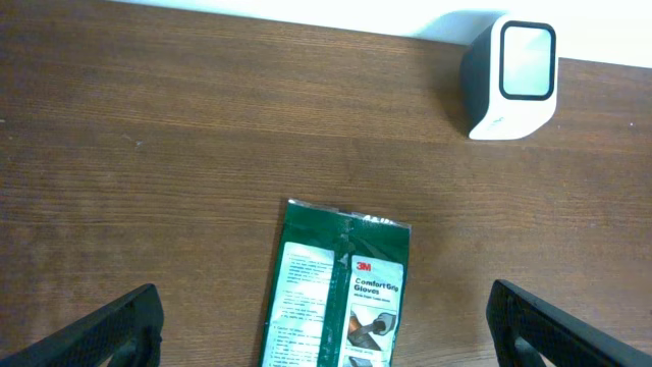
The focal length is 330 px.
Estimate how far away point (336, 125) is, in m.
0.39
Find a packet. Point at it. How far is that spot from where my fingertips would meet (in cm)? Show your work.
Where the fingertips would meet: at (324, 301), depth ≈ 9.5 cm
Packet: at (338, 284), depth ≈ 33.7 cm
Ahead = object depth - fingertip depth = 33.7 - 9.5 = 24.2 cm
Right of the fingertips ≈ 1.3 cm
Down from the fingertips ≈ 6.9 cm
Distance = √(ahead² + right² + down²) = √(24.2² + 1.3² + 6.9²) = 25.2 cm
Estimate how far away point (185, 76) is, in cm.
36.6
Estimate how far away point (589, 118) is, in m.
0.47
